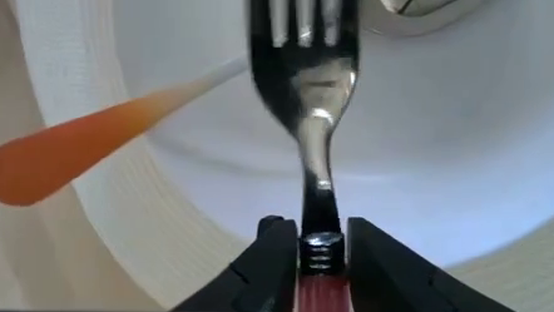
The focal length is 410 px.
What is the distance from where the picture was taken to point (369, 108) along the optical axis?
0.175 m

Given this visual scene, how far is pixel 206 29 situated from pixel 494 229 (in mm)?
160

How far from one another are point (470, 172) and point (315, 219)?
101mm

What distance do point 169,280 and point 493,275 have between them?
0.563 feet

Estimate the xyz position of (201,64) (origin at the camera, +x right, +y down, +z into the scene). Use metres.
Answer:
(-0.037, -0.045, 0.201)

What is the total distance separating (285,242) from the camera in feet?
0.284

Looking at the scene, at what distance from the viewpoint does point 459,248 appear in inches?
6.97

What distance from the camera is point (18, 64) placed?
0.804ft

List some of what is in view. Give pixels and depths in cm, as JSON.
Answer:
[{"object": "orange-tipped handle", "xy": [80, 152], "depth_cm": 13.1}, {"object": "metal fork", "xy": [303, 87], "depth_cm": 11.4}]

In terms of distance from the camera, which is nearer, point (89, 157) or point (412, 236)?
point (89, 157)

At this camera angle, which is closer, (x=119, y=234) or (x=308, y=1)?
(x=308, y=1)

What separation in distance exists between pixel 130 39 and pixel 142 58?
0.038 feet

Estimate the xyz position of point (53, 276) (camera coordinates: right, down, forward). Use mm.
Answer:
(-154, 83, 278)

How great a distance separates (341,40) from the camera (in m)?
0.116

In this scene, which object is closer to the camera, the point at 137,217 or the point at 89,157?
the point at 89,157

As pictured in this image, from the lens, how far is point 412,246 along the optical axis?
7.18 inches

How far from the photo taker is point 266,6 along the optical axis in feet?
0.375

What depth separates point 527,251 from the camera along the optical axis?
0.169m
